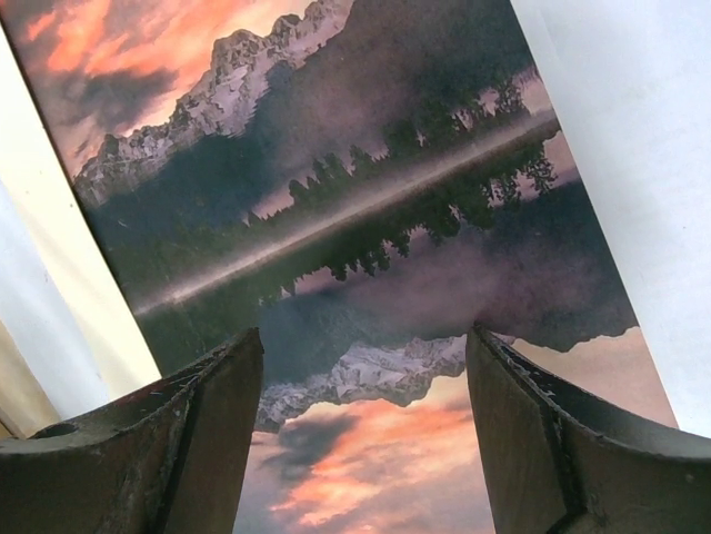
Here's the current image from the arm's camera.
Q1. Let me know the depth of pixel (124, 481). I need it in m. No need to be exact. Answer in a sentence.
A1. Relative to the camera, pixel (124, 481) sits at a depth of 0.07 meters.

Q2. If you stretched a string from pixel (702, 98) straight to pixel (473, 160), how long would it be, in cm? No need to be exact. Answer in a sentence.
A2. The distance separating pixel (702, 98) and pixel (473, 160) is roughly 5 centimeters.

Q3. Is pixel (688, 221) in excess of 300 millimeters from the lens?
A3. no

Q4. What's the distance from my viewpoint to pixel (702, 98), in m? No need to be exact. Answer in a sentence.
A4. The range from the camera to pixel (702, 98) is 0.10 meters.

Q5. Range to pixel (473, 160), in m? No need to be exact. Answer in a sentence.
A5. The depth of pixel (473, 160) is 0.13 meters.

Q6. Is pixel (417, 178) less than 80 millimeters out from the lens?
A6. no

